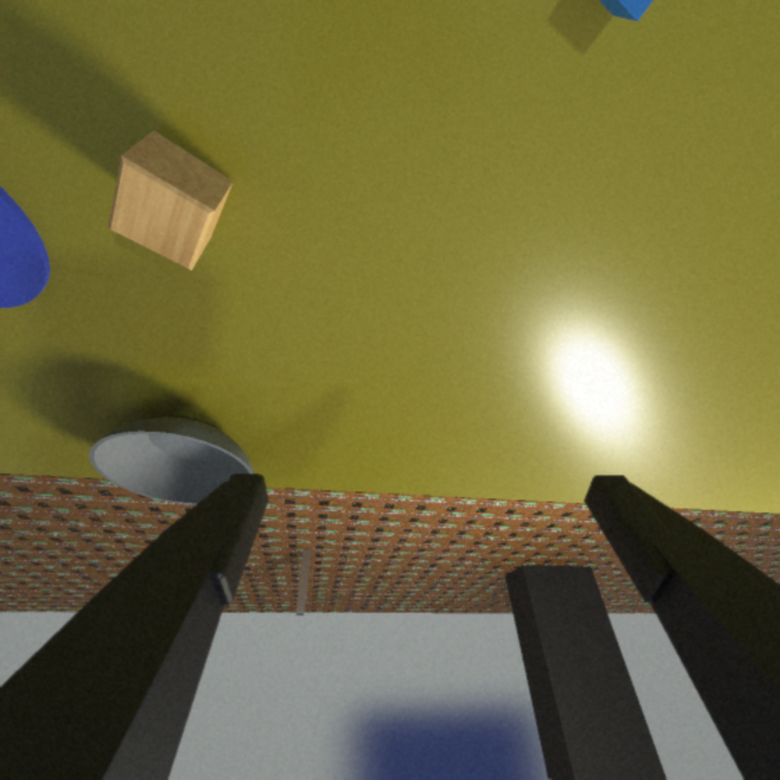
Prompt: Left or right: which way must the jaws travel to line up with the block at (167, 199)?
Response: left

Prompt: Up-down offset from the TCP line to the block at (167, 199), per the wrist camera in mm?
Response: up by 51 mm

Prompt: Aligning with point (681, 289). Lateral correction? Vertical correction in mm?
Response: right by 161 mm; up by 2 mm

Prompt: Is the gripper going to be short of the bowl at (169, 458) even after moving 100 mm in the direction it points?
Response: yes

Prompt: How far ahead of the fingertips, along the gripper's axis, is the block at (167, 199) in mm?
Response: 96 mm

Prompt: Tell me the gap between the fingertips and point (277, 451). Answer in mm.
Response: 277 mm

